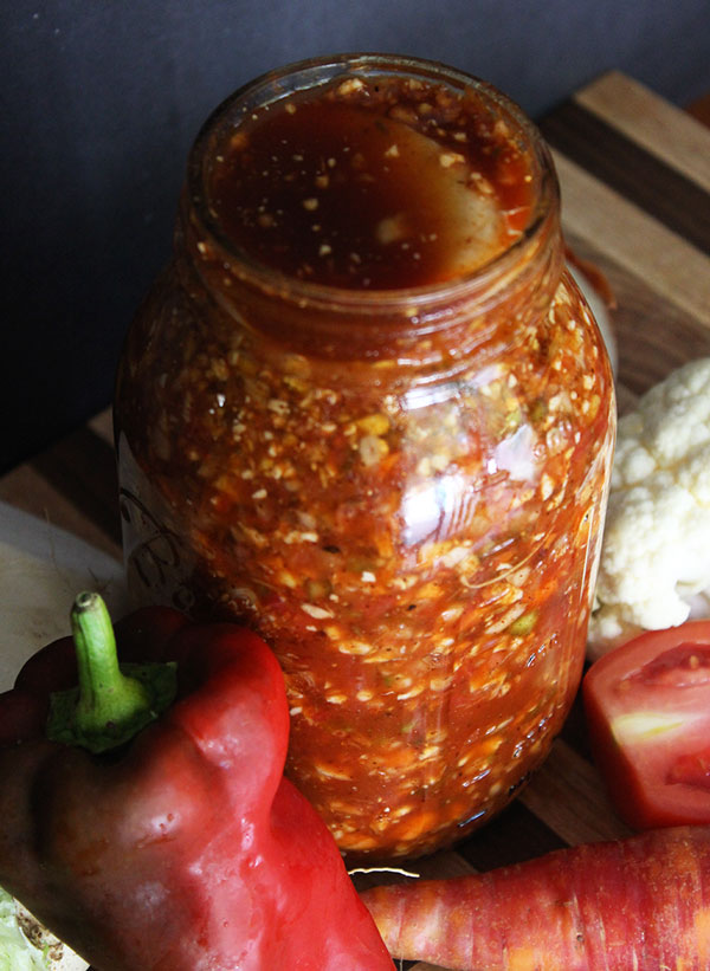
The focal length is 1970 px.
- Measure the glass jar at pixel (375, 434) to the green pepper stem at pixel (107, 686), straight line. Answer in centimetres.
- 7.9 centimeters.
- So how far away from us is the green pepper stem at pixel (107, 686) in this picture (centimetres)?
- 42.2 centimeters.
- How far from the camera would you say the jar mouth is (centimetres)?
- 39.9 centimeters.
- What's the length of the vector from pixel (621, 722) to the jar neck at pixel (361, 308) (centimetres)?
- 17.6 centimeters.
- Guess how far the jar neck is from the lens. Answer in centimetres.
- 39.9 centimeters.
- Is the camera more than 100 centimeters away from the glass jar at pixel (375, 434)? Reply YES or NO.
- NO.
